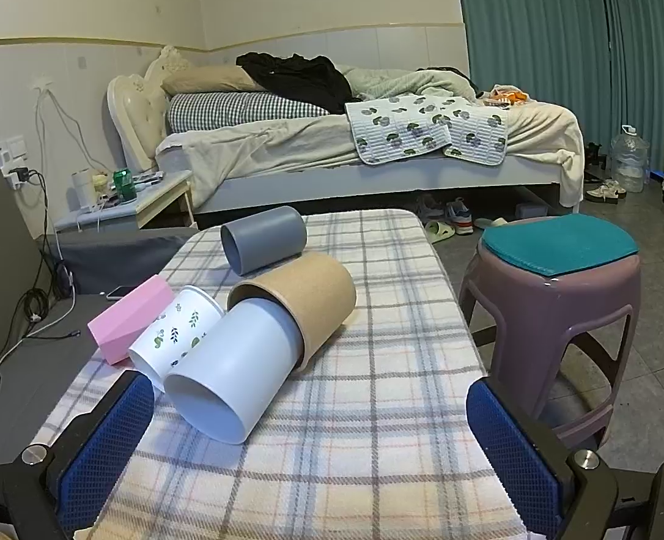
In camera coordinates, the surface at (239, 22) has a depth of 2.471 m.
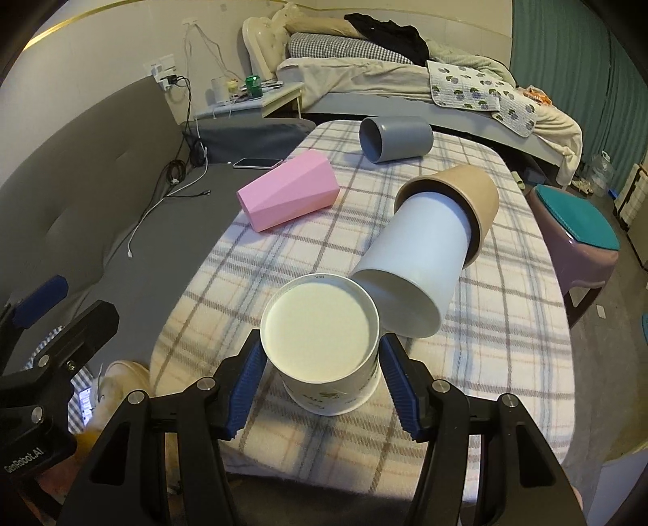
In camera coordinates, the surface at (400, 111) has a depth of 1.105 m.
